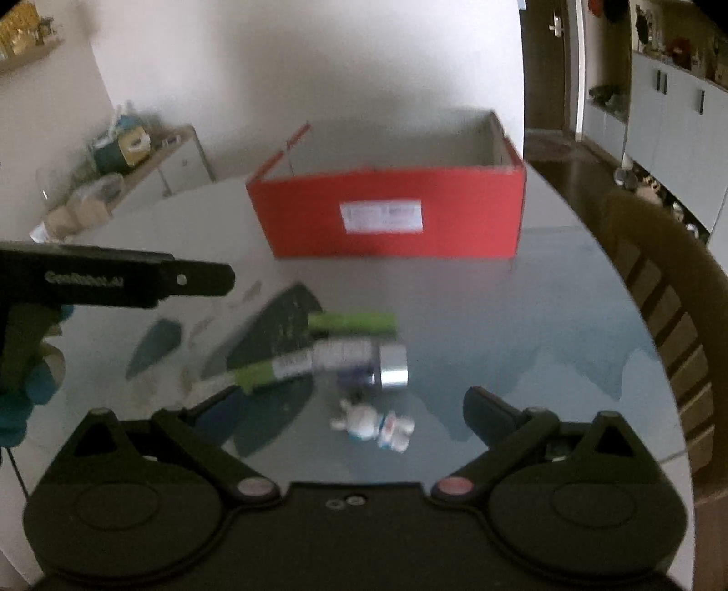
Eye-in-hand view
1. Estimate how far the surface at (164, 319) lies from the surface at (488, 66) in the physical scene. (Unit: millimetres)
The distance from the surface at (488, 66) to the surface at (164, 319) is 1247 mm.
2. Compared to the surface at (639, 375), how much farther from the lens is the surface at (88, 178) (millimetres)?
With the surface at (639, 375) set to zero depth, the surface at (88, 178) sits at 619 mm.
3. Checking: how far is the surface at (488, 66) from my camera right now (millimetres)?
The surface at (488, 66) sits 905 mm from the camera.
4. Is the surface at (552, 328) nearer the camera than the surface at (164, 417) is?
nope
